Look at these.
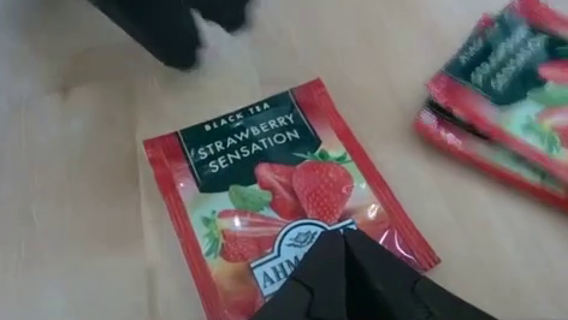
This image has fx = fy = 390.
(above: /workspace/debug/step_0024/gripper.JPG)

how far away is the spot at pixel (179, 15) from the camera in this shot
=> Depth: 5.4 inches.
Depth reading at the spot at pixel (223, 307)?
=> Maybe 4.3 inches.
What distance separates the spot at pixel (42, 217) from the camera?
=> It's 5.2 inches away.
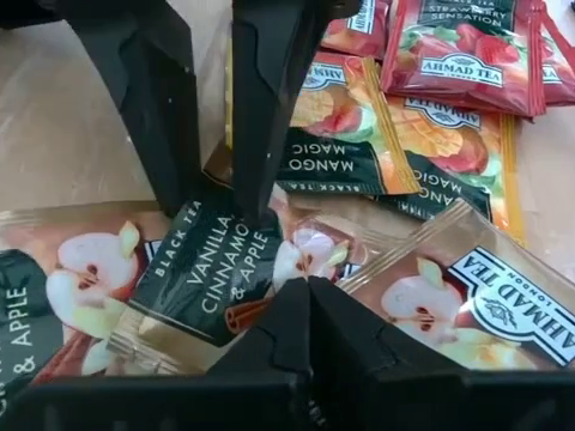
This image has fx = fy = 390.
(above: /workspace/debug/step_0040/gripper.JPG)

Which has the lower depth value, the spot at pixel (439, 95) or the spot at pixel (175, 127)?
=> Going with the spot at pixel (175, 127).
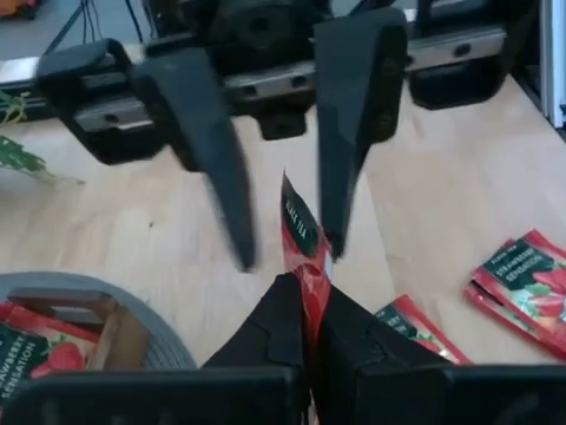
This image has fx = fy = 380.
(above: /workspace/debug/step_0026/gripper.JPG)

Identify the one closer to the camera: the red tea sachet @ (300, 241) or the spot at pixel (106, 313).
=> The red tea sachet @ (300, 241) sits closer.
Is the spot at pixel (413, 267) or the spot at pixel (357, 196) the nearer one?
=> The spot at pixel (413, 267) is closer.
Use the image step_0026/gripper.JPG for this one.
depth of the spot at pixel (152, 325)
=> 10.8 inches.
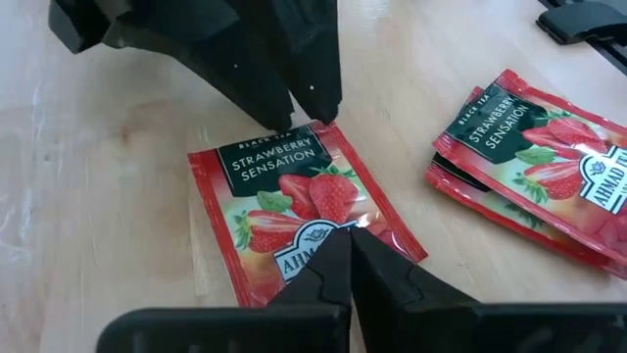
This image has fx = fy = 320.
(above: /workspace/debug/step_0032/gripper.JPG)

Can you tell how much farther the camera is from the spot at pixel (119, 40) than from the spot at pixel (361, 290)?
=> Approximately 0.8 inches.
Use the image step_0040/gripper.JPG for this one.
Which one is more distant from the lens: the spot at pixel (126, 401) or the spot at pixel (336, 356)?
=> That's the spot at pixel (336, 356).
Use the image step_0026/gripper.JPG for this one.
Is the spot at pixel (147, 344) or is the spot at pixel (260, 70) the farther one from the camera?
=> The spot at pixel (147, 344) is further.
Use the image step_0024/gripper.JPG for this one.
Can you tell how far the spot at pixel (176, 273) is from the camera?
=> The depth is 4.7 inches.
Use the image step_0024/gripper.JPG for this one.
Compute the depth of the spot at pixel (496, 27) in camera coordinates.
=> About 5.5 inches.
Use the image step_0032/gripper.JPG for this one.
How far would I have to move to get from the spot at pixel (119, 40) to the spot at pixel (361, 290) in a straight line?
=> Around 4.4 inches, point to point.
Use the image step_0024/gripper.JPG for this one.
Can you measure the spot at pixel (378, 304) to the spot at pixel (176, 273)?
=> My estimate is 2.8 inches.
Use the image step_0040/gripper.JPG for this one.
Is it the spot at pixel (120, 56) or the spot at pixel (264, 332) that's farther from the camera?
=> The spot at pixel (120, 56) is the more distant one.
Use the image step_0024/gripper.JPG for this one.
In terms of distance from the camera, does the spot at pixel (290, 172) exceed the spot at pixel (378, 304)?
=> Yes.
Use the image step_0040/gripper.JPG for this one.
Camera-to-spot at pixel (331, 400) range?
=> Depth: 3.2 inches.
